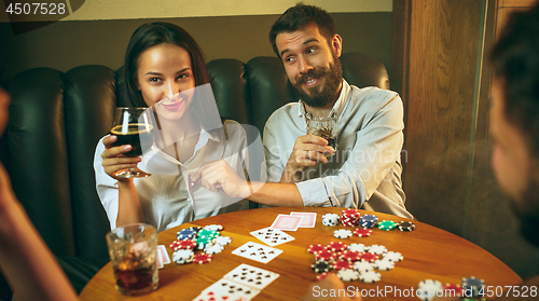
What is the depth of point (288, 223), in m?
1.064
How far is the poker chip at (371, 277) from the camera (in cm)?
72.4
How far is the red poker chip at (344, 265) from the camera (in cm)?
77.5
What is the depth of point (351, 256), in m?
0.810
